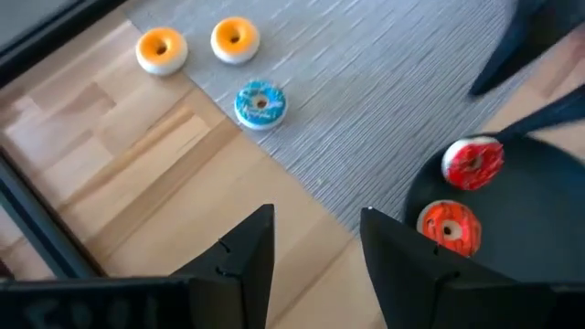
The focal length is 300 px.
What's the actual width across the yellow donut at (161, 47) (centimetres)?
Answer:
4.9 cm
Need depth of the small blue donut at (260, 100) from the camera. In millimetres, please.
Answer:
285 mm
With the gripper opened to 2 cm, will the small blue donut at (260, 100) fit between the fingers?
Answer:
nope
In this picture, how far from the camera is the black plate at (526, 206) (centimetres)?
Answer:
29.5 cm
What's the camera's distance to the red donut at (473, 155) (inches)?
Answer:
9.8 in
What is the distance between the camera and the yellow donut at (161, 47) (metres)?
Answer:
0.306 m
